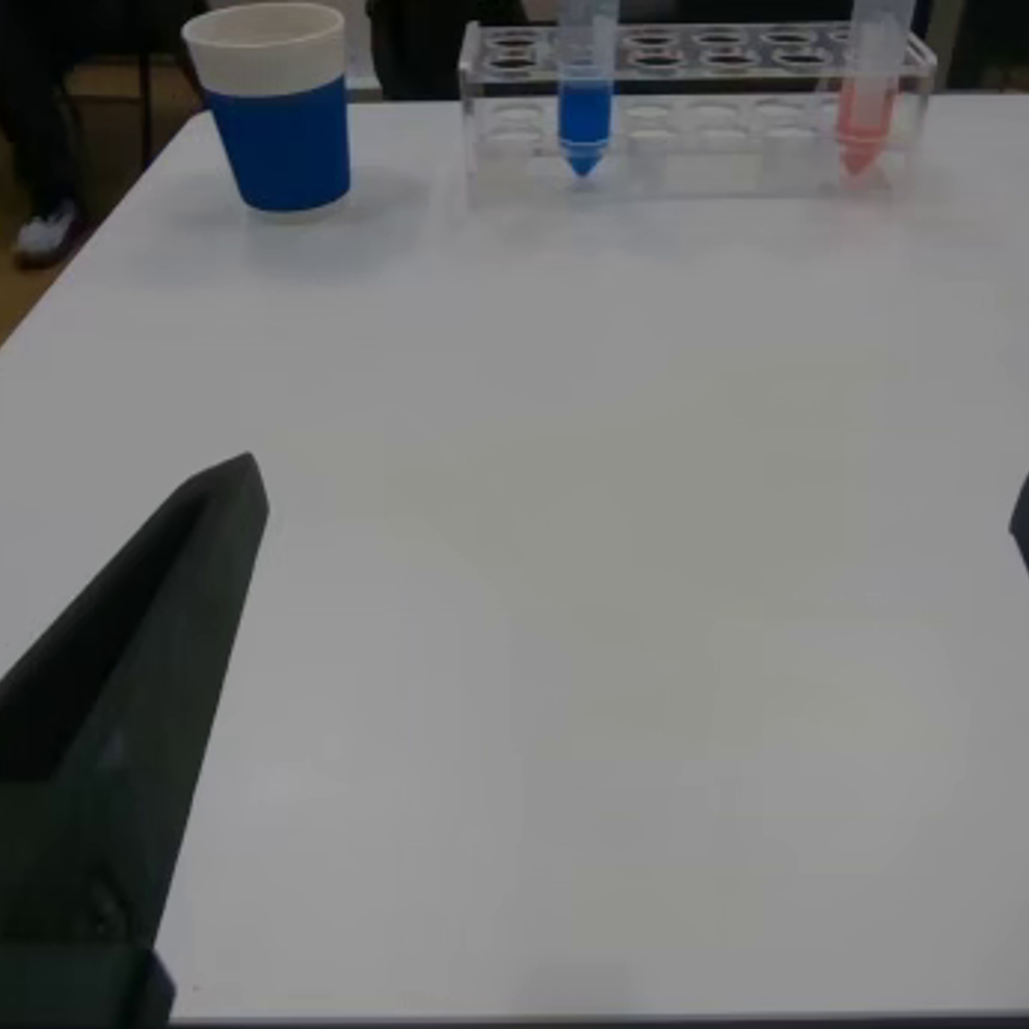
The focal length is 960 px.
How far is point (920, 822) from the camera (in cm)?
24.5
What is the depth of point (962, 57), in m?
2.79
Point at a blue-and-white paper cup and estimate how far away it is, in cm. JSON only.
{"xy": [286, 143], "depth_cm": 47.0}
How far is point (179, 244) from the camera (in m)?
0.49
